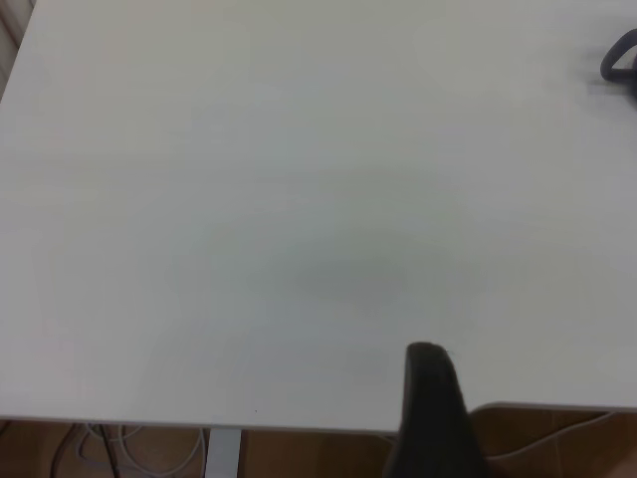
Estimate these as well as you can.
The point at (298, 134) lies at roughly 56.1 centimeters from the camera.
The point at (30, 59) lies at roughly 60.2 centimeters from the camera.
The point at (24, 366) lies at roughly 46.4 centimeters from the camera.
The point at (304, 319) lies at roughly 48.0 centimeters from the camera.
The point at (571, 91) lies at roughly 58.2 centimeters from the camera.
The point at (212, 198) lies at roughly 53.0 centimeters from the camera.
